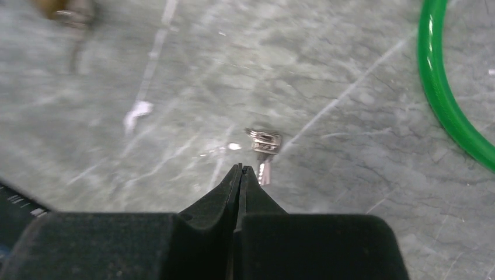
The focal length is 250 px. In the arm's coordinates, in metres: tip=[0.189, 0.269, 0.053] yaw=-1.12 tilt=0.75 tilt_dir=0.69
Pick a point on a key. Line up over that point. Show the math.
Key: at (267, 139)
Where the gripper would land: (256, 155)
Error right in the image ≈ 0.008 m
Error up in the image ≈ 0.013 m
Image right, in the arm's axes = (cos(yaw), sin(yaw)) = (cos(-1.12), sin(-1.12)) = (0.436, -0.900)
Image up, in the arm's axes = (-sin(yaw), cos(yaw)) = (0.900, 0.436)
Move = error right × image right + error up × image up = 0.008 × (0.436, -0.900) + 0.013 × (0.900, 0.436) = (0.015, -0.002) m
New position = tip + move = (0.189, 0.269) + (0.015, -0.002) = (0.204, 0.267) m
Distance to move = √(0.015² + (-0.002)²) = 0.015 m
Lined up already (within 0.02 m)? 0.015 < 0.02, so yes
